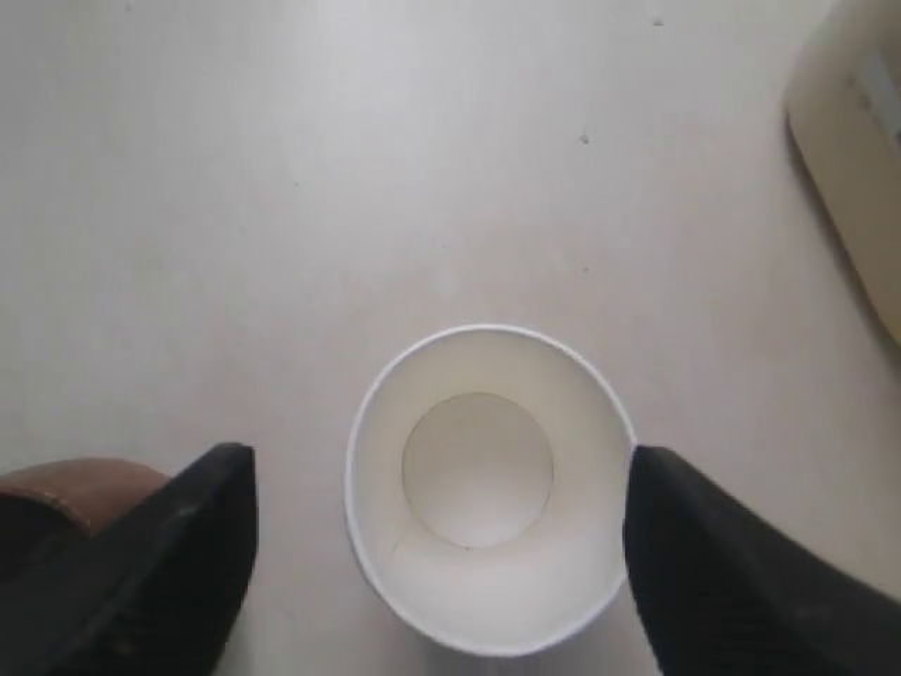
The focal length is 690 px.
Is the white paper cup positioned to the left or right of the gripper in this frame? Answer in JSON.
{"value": "right"}

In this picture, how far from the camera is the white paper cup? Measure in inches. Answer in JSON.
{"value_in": 10}

